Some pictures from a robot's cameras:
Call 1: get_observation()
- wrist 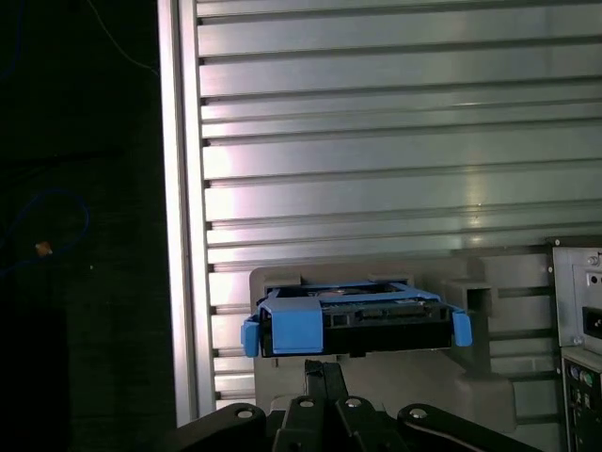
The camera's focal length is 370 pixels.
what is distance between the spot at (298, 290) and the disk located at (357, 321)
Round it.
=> roughly 4 in
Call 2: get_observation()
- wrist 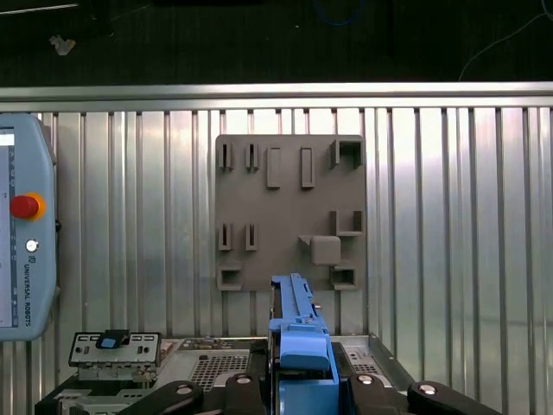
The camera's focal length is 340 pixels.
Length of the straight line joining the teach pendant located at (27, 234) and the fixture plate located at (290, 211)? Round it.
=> roughly 14 in
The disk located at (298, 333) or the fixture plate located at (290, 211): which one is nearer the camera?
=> the disk
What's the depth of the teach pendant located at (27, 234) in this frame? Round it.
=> roughly 17 in
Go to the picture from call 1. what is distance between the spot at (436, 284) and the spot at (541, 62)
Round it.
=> roughly 9 in
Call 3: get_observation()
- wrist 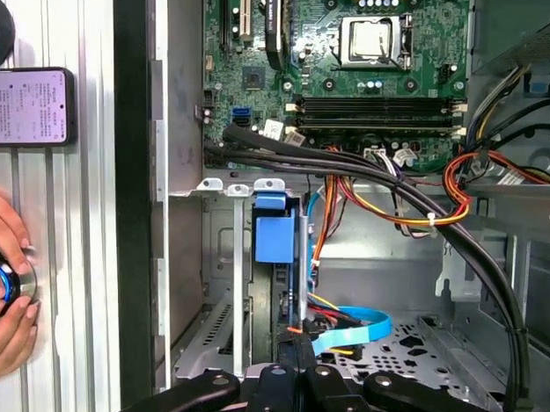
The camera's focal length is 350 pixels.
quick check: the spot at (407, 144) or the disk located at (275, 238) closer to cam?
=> the disk located at (275, 238)
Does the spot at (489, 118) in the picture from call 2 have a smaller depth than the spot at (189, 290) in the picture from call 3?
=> no
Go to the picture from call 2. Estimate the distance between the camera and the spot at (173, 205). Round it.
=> roughly 19 in
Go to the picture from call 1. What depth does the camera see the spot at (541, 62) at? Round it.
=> roughly 14 in
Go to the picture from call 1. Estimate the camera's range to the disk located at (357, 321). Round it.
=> roughly 8 in
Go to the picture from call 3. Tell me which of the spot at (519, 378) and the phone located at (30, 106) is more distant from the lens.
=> the phone located at (30, 106)
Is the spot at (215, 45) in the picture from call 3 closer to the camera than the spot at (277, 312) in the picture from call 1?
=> no
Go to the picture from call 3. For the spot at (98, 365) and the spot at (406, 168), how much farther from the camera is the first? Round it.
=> roughly 2 in
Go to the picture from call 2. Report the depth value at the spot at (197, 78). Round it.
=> roughly 51 in
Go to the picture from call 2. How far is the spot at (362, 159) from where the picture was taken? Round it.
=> roughly 18 in
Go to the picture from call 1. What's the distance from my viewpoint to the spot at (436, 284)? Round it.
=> roughly 14 in
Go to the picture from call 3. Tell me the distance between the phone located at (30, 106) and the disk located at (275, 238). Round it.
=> roughly 13 in
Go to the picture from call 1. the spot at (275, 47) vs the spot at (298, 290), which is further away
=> the spot at (275, 47)
